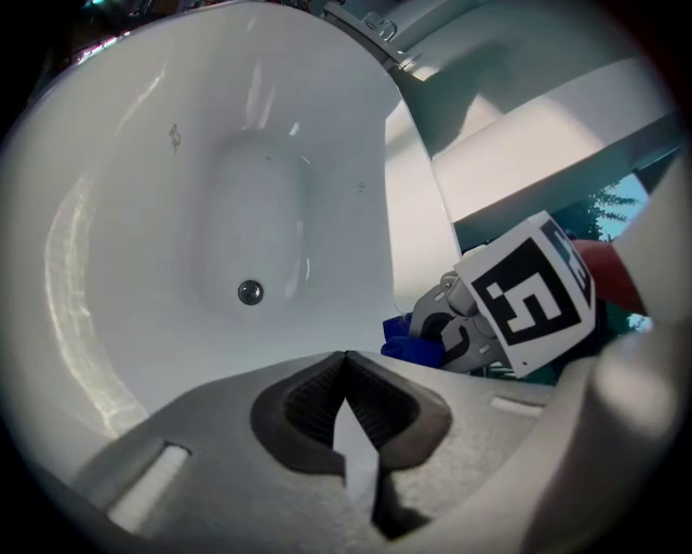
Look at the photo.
Quick one: depth of the cloth near x=409, y=346?
17 cm.
In this photo, does the surface at x=386, y=203 lie less than 20 cm from the point the shot was taken from? Reply YES or NO.
NO.
Which has more distance from the camera: the drain near x=250, y=291 or the surface at x=280, y=259?
The surface at x=280, y=259.
Please compute the straight-line distance between the surface at x=280, y=259 and the cloth near x=409, y=346.
43 cm.
Depth reading at the surface at x=240, y=159?
47 cm.
Find out if the surface at x=389, y=395 is farther than 10 cm from the camera
Reply YES or NO.
NO.
